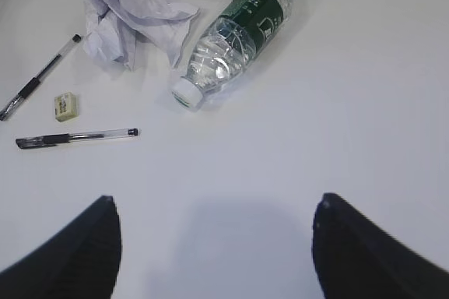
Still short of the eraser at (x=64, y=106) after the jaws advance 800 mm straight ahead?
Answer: no
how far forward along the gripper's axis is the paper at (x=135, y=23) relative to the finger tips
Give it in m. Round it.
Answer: 0.38 m
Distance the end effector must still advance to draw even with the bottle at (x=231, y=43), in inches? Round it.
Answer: 12 in
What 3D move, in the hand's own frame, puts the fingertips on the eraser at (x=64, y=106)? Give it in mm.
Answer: 174 mm to the left, then 96 mm down, then 334 mm forward
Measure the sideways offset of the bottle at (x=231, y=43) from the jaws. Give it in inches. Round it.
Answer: 1 in to the right
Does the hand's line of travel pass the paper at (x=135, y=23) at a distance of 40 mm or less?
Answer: no
